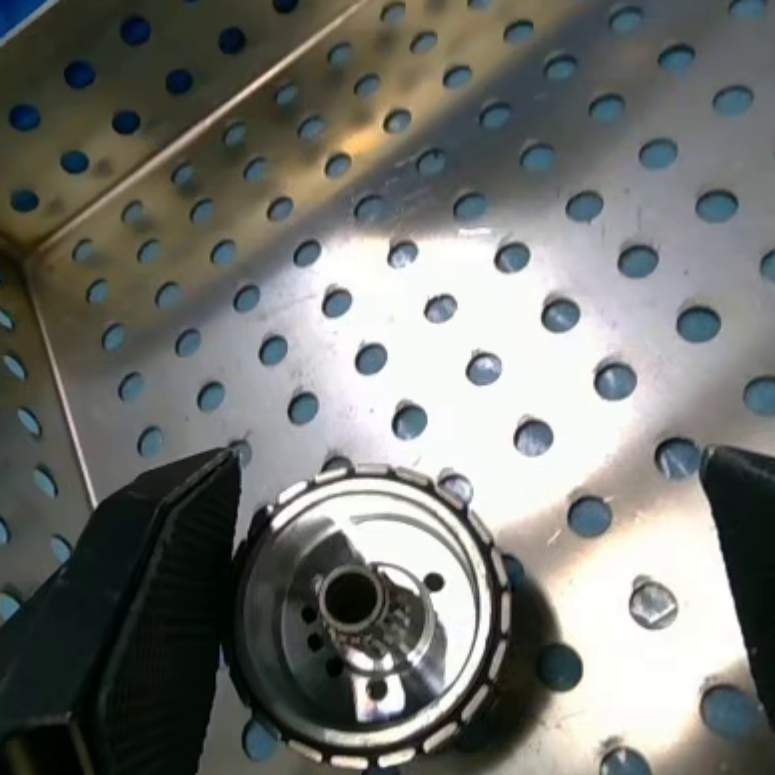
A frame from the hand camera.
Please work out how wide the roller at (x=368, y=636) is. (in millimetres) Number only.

32

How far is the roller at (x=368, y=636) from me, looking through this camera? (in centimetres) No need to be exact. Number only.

9

